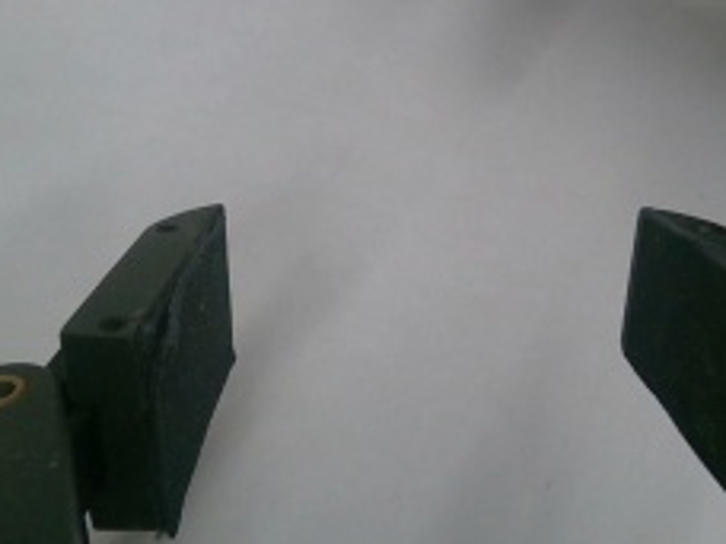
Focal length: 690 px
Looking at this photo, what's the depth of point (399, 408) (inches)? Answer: It's roughly 6 in from the lens.
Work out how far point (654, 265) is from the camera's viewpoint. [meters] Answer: Roughly 0.10 m.
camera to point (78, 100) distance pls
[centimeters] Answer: It's roughly 15 cm from the lens.
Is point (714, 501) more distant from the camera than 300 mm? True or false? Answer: False
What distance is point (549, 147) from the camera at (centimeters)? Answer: 20 cm.
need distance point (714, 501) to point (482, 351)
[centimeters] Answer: They're about 7 cm apart.
